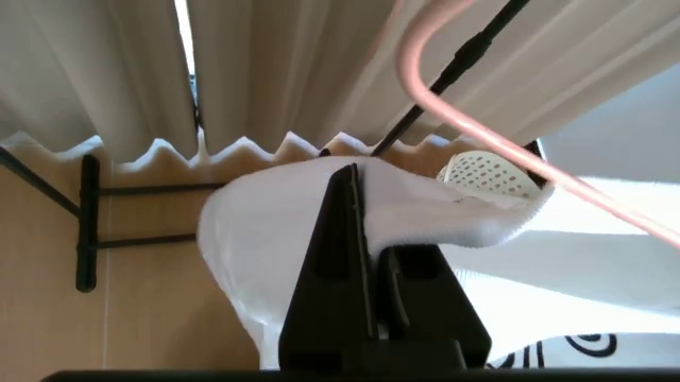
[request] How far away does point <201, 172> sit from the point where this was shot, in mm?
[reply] ~1118 millimeters
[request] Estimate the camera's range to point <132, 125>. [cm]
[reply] ~91.5 centimeters
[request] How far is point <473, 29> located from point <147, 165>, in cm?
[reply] ~99.9 centimeters
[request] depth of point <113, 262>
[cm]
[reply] ~95.6 centimeters
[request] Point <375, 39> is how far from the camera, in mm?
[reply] ~727 millimeters
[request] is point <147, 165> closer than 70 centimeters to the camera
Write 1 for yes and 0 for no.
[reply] 0
